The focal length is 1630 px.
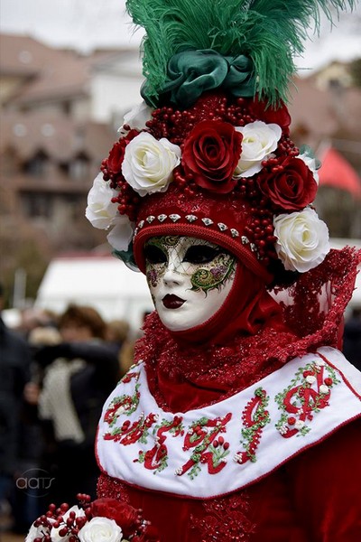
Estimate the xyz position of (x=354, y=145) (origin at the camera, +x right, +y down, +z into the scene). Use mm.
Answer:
(6001, -4318, 56224)

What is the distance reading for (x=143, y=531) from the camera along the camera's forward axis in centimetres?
396

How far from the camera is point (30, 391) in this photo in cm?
1133

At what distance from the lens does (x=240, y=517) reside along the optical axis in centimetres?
392

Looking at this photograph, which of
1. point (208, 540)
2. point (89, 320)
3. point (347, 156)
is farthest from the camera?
point (347, 156)

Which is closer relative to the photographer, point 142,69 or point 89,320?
point 142,69

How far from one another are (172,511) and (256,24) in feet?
4.19

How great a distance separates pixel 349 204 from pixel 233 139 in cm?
4663

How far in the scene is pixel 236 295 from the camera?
4.18 metres

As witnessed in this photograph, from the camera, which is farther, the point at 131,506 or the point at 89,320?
the point at 89,320

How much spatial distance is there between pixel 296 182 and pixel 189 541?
0.95 m

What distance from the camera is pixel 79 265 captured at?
26.0 meters

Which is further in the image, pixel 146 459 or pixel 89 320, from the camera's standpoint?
pixel 89 320

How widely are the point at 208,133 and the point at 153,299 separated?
48 cm

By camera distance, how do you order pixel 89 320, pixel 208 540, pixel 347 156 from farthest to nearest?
1. pixel 347 156
2. pixel 89 320
3. pixel 208 540

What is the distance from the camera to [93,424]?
30.7ft

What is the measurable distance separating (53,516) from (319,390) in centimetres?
73

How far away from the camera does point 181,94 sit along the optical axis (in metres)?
4.25

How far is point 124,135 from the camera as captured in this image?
445 centimetres

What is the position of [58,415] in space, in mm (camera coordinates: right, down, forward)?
(-724, 857, 9631)

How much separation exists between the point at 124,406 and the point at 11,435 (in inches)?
247

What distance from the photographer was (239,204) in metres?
4.20

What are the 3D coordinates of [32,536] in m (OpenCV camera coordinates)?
(-0.37, 0.66, 4.05)
